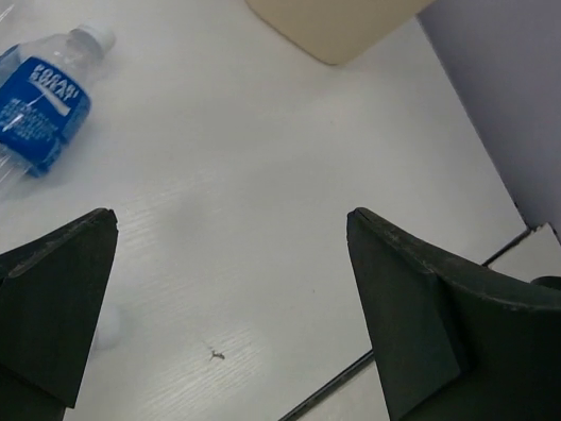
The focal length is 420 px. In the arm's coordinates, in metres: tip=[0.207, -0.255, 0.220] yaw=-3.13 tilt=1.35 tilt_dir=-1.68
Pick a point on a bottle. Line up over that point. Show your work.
Bottle: pixel (7, 123)
Spot straight below the gripper: (112, 294)
Offset right in the image: about -0.090 m
Offset up in the image: about 0.089 m
Image right, in the arm's axes = (cos(yaw), sin(yaw)) = (cos(-3.13), sin(-3.13)) = (-1.000, -0.012)
Image up, in the arm's axes = (-sin(yaw), cos(yaw)) = (0.012, -1.000)
Move = offset right * image right + offset up * image up = -0.090 * (-1.000, -0.012) + 0.089 * (0.012, -1.000) = (0.091, -0.088) m
New position = tip + move = (0.207, -0.255) + (0.091, -0.088) = (0.298, -0.343) m
Length of the move = sqrt(0.091^2 + (-0.088)^2) = 0.127 m
Lined up before the move (within 0.02 m)? 0.127 >= 0.02, so no
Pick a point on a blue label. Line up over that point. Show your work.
Blue label: pixel (38, 110)
Spot straight below the gripper: (112, 294)
Offset right in the image: about -0.075 m
Offset up in the image: about 0.106 m
Image right, in the arm's axes = (cos(yaw), sin(yaw)) = (cos(-3.13), sin(-3.13)) = (-1.000, -0.012)
Image up, in the arm's axes = (-sin(yaw), cos(yaw)) = (0.012, -1.000)
Move = offset right * image right + offset up * image up = -0.075 * (-1.000, -0.012) + 0.106 * (0.012, -1.000) = (0.076, -0.105) m
New position = tip + move = (0.207, -0.255) + (0.076, -0.105) = (0.283, -0.360) m
Length of the move = sqrt(0.076^2 + (-0.105)^2) = 0.130 m
Lined up before the move (within 0.02 m)? 0.130 >= 0.02, so no
